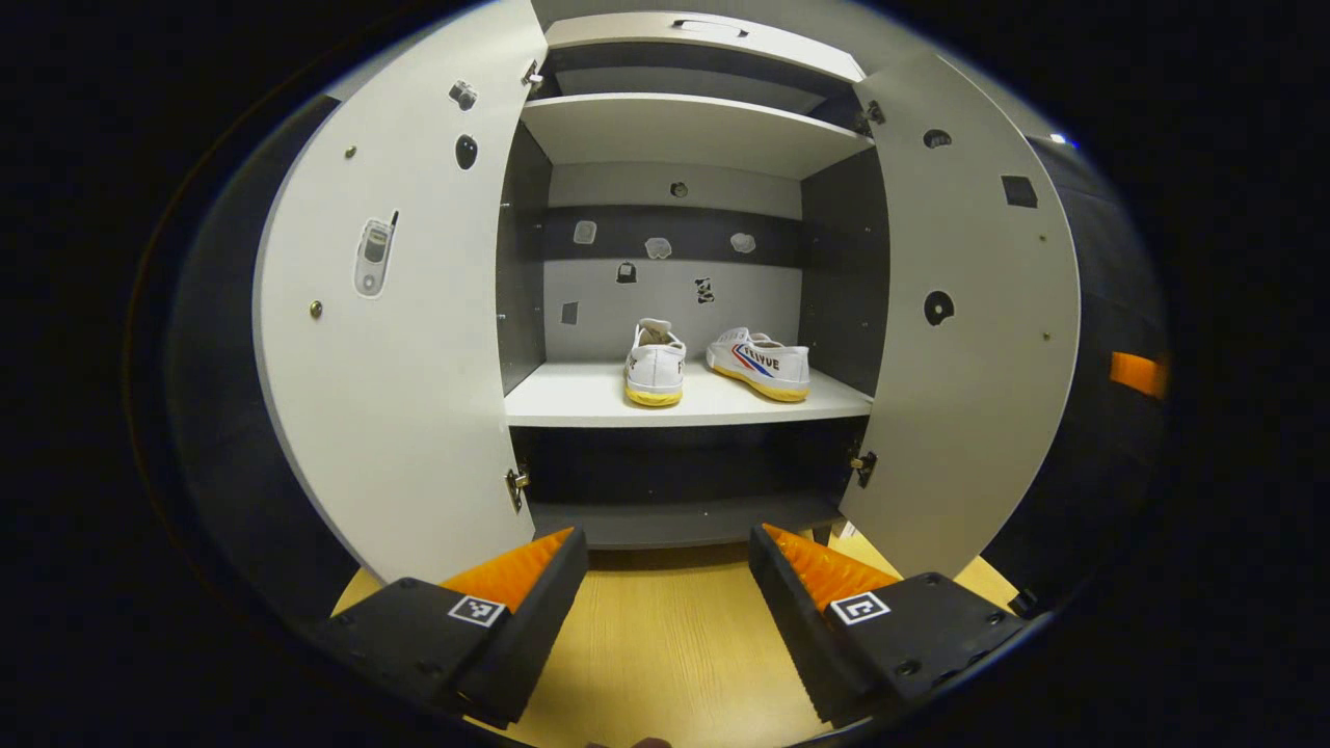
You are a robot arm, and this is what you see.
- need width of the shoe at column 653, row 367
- 0.067 meters
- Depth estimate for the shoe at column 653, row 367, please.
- 0.362 meters
